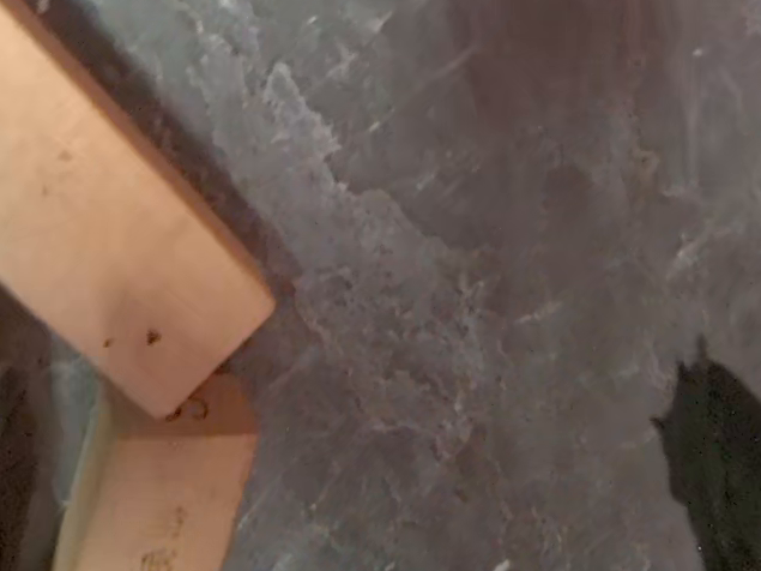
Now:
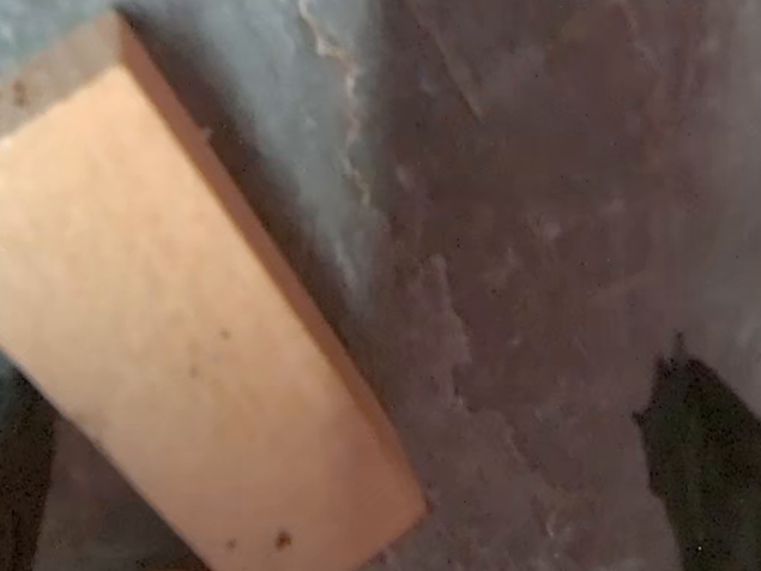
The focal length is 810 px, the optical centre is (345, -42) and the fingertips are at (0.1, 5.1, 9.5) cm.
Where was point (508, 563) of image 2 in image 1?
[436, 323]
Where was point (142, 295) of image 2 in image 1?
out of view
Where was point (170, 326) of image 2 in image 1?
[17, 152]
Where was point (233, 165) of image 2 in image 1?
[66, 17]
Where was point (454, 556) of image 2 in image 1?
[383, 324]
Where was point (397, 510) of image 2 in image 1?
[252, 302]
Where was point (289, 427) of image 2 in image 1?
[137, 235]
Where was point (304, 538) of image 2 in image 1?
[171, 333]
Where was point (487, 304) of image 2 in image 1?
[338, 97]
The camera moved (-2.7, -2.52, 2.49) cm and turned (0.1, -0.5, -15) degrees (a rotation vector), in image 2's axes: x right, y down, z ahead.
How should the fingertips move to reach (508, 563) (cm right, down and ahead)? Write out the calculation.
Same point in image 1: (436, 323)
Lens distortion: small
Corrected for the turn = (436, 323) rotated by (-0.1, 0.5, 15) degrees = (345, 337)
Disparity in y = 337 - 563 = -226 px
Pixels from centre = 337 - (-42) = 379 px
Depth = (focal length × move down - pixels from centre × move ahead) / disparity = (810 × (-2.52) - 379 × 2.49) / (-226) = (-2041.2 - 943.71) / (-226) = -2984.91 / (-226) = 13.2 cm
Right of the camera ≈ 2.7 cm
Down from the camera ≈ 9.2 cm
From the fingertips = (right, down, depth) - fingertips = (2.7, 9.2, 13.2) - (0.1, 5.1, 9.5) = (2.6, 4.1, 3.7) cm
Would closing now pinch that exact spot? no
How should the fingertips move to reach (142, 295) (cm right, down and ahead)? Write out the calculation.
Same point in image 1: out of view, so can't triangulate
Depth by eye ≈ 8.3 cm
Right of the camera ≈ -2.1 cm
Down from the camera ≈ 3.2 cm
From the fingertips = (right, down, depth) - fingertips = (-2.1, 3.2, 8.3) - (0.1, 5.1, 9.5) = (-2.2, -1.9, -1.2) cm
Would closing now pinch that exact spot? no
